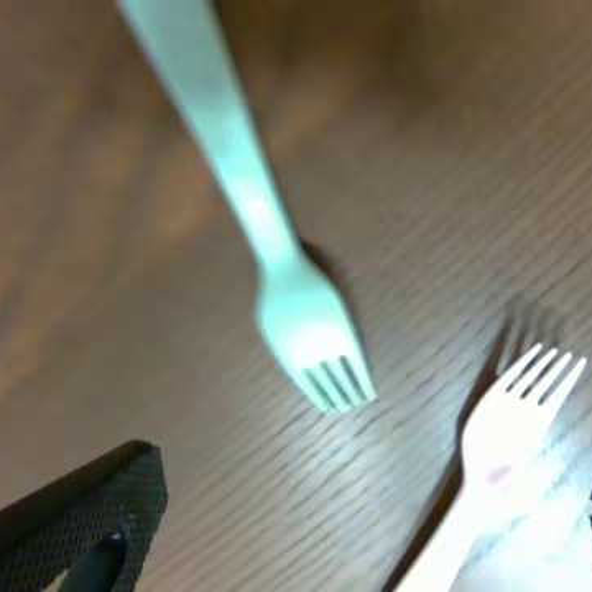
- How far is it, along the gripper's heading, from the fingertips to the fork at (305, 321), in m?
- 0.080 m
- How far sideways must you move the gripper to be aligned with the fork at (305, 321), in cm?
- Left: 2.3 cm
